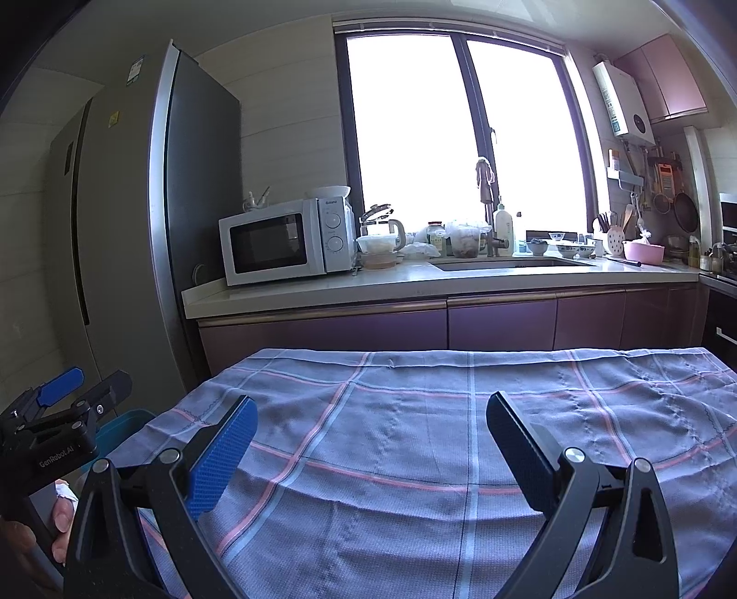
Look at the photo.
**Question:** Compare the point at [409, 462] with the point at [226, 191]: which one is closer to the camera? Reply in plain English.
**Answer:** For the point at [409, 462] versus the point at [226, 191], closer to the camera is the point at [409, 462].

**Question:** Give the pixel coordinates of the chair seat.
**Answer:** This photo doesn't show any chair seat.

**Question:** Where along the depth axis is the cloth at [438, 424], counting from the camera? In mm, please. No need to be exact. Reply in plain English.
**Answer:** The picture puts the cloth at [438, 424] at a depth of 289 millimeters.

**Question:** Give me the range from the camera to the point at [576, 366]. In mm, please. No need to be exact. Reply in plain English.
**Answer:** From the look of it, the point at [576, 366] is 330 millimeters from the camera.

